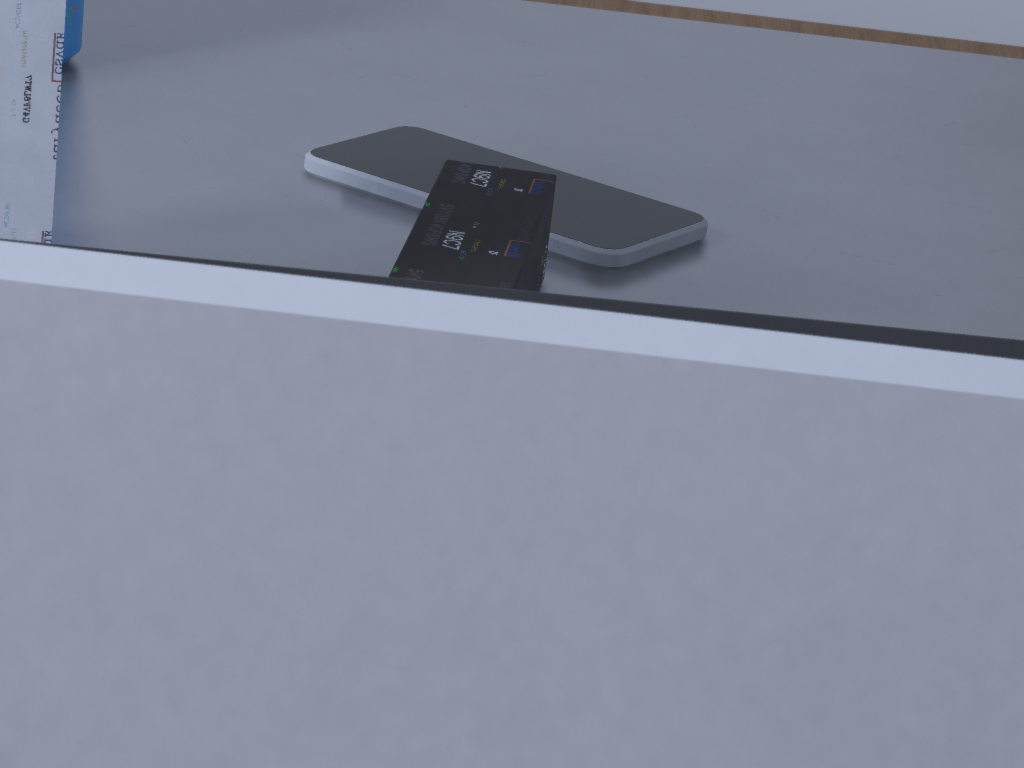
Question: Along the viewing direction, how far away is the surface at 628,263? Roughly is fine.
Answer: Roughly 118 cm

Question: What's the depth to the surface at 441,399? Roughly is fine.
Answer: Roughly 52 cm

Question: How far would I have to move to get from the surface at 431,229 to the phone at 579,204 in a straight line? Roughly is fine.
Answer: Roughly 17 cm

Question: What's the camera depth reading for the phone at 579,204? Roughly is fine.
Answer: Roughly 123 cm

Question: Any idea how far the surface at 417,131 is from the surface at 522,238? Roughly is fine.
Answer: Roughly 24 cm

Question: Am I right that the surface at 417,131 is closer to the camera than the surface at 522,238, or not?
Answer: No

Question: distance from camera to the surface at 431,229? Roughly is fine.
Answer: Roughly 106 cm

